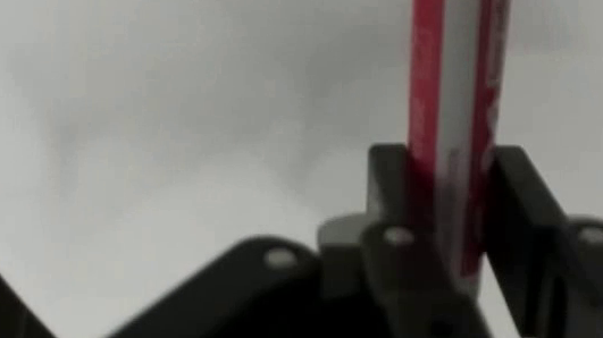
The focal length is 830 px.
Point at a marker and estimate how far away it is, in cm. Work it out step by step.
Pixel: (459, 28)
Endpoints: (410, 62), (502, 68)
Span in the image = √((502 − 410)² + (68 − 62)²) = 92 px
Real span ≈ 1.7 cm
Depth = focal length × real span ÷ span in the image = 830 × 1.7 ÷ 92 = 15.3 cm
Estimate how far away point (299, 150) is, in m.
0.321
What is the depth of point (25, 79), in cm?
32.5
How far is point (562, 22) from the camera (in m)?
0.284
